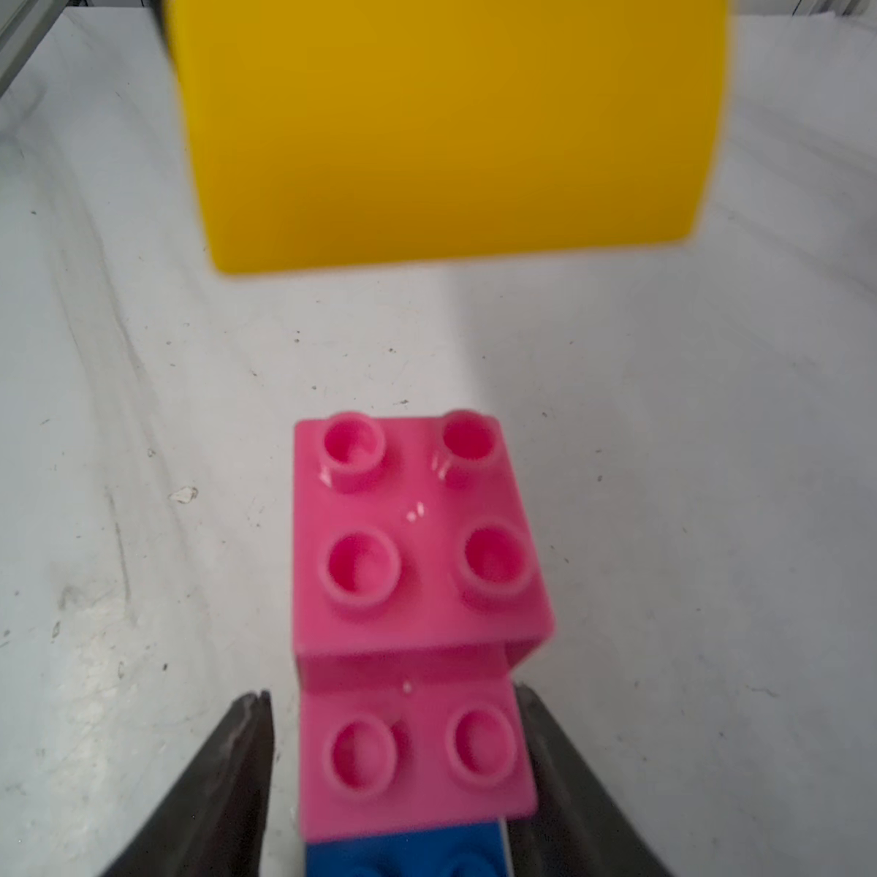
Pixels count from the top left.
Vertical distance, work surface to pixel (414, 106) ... 119 millimeters
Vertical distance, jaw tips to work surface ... 29 millimeters
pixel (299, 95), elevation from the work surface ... 120 millimeters
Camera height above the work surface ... 136 millimeters
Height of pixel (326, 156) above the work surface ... 117 millimeters
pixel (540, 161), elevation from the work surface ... 116 millimeters
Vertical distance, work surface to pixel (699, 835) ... 0 millimeters
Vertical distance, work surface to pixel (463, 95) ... 120 millimeters
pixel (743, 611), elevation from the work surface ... 0 millimeters
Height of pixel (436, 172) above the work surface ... 116 millimeters
